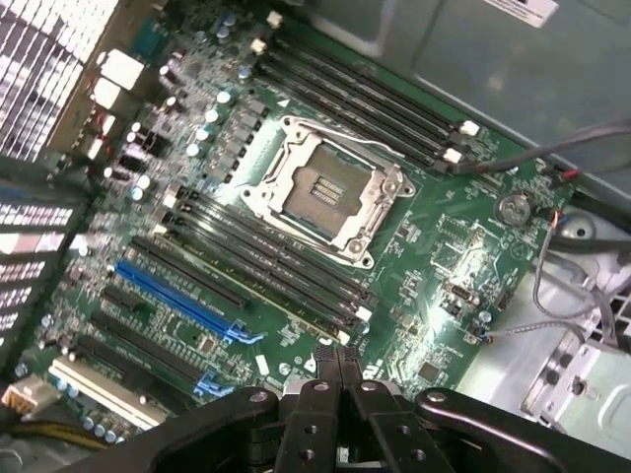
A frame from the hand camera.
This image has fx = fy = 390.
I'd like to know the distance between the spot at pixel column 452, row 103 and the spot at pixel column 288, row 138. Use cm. ~11.2 cm
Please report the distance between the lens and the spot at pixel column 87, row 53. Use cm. ~23.2 cm
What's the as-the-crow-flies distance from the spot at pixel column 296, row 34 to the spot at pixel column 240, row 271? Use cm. ~16.7 cm
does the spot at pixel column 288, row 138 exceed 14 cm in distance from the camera yep
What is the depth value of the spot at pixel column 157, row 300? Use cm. ~27.5 cm
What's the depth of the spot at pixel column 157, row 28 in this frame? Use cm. ~26.6 cm
